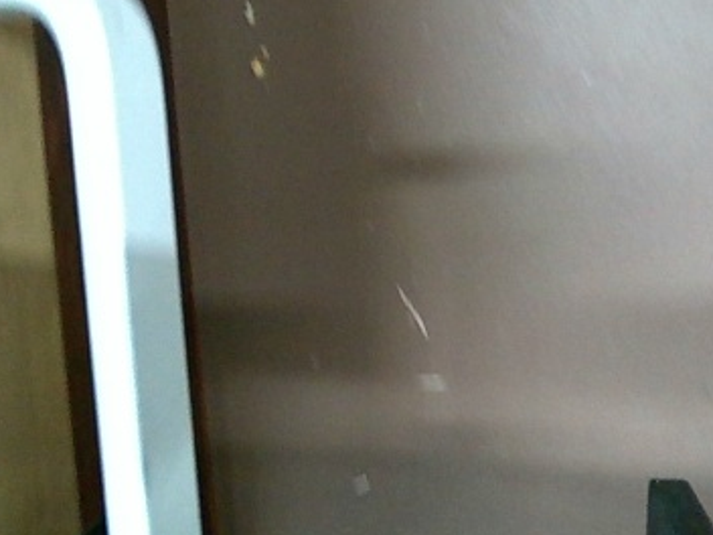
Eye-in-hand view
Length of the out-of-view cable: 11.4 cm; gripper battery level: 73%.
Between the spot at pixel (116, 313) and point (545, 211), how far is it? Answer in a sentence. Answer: The 3D distance between point (545, 211) and the spot at pixel (116, 313) comes to 15.2 centimetres.
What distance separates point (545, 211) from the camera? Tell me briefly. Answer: Judging by eye, point (545, 211) is 23.9 centimetres from the camera.
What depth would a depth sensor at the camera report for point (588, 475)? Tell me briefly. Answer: The z-distance from the camera to point (588, 475) is 24.6 centimetres.
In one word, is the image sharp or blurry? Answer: Blurry
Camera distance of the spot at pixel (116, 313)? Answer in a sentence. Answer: The picture puts the spot at pixel (116, 313) at a depth of 12.2 centimetres.
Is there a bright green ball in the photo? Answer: No, there is no bright green ball in view.
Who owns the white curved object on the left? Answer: The photo can't tell.
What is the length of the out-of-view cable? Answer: The out-of-view cable is 11.4 cm long.
